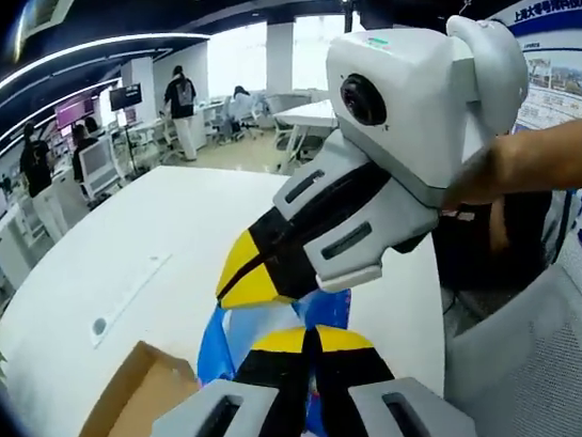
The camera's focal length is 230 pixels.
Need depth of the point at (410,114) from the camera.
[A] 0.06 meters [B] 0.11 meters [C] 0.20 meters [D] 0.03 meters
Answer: A
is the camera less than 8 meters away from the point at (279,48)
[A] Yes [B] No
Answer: A
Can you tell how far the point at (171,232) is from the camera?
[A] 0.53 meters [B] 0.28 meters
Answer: A
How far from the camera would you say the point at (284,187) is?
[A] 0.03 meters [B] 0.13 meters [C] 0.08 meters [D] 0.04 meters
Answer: B
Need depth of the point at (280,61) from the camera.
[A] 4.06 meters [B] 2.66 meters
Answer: A
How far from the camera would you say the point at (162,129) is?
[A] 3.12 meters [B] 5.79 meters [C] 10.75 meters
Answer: A
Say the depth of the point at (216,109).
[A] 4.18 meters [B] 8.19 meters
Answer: A
